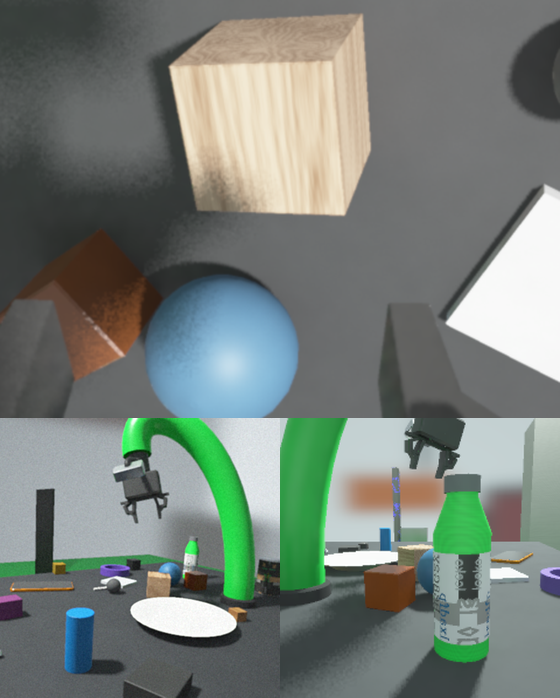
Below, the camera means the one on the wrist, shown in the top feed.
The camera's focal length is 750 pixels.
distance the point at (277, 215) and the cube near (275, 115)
around 9.7 cm

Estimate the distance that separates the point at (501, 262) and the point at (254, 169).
around 12.0 cm

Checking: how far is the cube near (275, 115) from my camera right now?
around 25.7 cm

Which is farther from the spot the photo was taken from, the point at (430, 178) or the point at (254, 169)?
the point at (430, 178)

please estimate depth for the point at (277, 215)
around 34.7 cm

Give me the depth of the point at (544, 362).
around 33.8 cm

